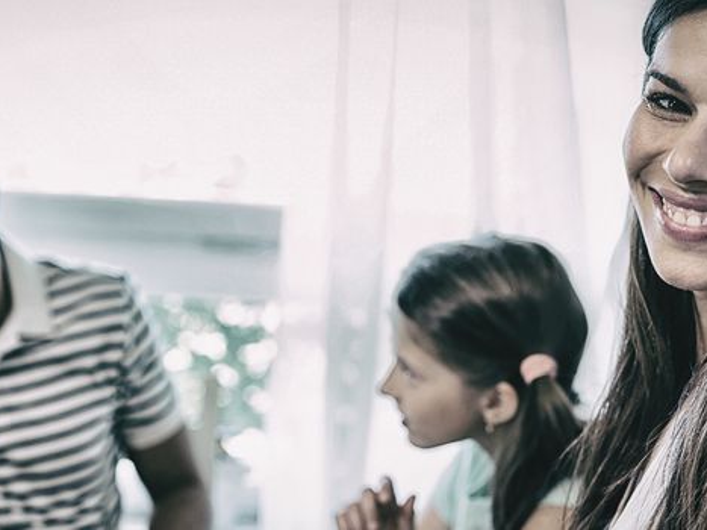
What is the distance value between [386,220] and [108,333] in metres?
0.33

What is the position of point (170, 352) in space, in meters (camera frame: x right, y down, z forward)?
(-0.20, 0.10, 1.51)

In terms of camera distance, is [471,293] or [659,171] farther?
[471,293]

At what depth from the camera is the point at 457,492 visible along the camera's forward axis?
1499mm

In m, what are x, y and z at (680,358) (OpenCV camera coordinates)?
(0.24, 0.07, 1.03)

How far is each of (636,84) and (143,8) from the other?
549 mm

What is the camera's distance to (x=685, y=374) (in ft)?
3.37

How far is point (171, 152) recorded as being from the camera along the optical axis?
150 centimetres

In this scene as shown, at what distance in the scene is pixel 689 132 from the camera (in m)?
0.91

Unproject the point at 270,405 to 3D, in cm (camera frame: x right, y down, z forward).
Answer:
(-9, 16, 153)

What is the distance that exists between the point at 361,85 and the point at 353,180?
0.10m

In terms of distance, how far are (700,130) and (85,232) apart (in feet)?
2.58

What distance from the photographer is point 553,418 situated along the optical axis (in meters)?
1.43

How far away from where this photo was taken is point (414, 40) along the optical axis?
1515 mm

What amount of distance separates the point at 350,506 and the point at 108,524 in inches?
12.2

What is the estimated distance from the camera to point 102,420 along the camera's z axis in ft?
4.74

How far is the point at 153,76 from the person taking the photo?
1494 millimetres

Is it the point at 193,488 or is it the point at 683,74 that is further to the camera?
the point at 193,488

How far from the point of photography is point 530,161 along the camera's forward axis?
1543mm

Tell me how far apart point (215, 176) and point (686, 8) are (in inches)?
27.0

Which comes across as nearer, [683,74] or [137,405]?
[683,74]
